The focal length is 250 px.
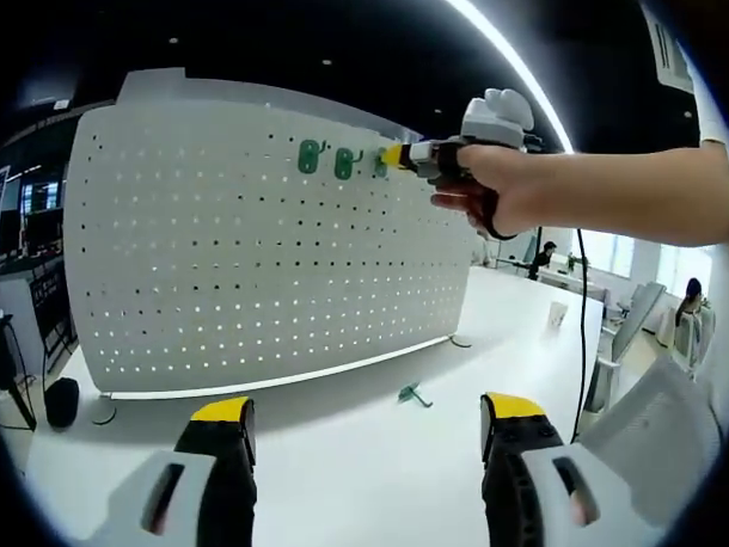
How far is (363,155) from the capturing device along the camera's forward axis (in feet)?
1.074

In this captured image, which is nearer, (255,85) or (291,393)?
(291,393)

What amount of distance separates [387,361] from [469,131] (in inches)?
15.17

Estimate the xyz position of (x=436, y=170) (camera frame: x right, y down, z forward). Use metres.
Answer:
(0.079, -0.114, 0.254)

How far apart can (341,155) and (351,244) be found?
0.405ft

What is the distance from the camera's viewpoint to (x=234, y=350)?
0.286 m

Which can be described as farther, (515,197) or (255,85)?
(255,85)

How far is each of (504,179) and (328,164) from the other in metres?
0.215

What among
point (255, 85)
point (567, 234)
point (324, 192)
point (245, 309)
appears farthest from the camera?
point (567, 234)

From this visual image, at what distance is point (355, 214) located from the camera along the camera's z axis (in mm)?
343

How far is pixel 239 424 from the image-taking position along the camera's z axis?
0.074 metres

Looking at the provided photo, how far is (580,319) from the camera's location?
0.785 meters

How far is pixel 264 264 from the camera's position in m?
0.289

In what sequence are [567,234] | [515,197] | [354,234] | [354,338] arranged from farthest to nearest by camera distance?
[567,234] → [354,338] → [354,234] → [515,197]

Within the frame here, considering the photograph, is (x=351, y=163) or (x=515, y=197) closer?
(x=515, y=197)

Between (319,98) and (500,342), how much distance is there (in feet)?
10.462

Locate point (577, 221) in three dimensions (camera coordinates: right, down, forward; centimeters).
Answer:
(16.0, -4.1, 13.7)

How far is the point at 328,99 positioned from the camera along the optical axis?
102.55 inches

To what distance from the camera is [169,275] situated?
0.728 ft

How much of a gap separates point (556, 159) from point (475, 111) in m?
0.115

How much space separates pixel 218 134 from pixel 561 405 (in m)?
0.634

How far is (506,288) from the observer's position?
4.085 ft

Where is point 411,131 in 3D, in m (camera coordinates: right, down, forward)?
(0.630, -1.908, 2.987)
